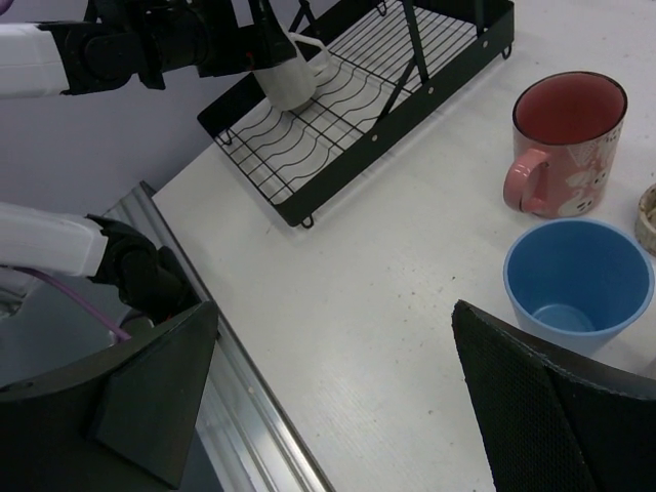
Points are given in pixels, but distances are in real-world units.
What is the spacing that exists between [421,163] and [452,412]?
11.90 inches

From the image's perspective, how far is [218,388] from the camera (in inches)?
18.39

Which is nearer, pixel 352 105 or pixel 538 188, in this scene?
pixel 538 188

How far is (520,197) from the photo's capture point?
34.2 cm

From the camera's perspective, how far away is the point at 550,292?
35.7 cm

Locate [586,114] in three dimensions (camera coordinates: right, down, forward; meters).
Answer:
(0.223, -0.123, 0.354)

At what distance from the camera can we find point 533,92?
36.6cm

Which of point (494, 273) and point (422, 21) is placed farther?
point (422, 21)

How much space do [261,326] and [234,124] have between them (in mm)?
369

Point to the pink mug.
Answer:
(569,134)

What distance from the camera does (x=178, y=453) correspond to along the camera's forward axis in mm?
113

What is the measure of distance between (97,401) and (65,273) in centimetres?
41.6

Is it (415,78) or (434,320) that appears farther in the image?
(415,78)

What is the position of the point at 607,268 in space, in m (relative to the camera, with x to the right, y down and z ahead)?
(0.199, 0.011, 0.293)

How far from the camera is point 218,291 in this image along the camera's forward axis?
54.4 cm

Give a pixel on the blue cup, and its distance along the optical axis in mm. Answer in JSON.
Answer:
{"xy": [579, 278], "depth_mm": 326}

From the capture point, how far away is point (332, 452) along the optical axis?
38.9 centimetres

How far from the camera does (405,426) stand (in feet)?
1.231

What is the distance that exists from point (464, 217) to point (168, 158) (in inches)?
21.66
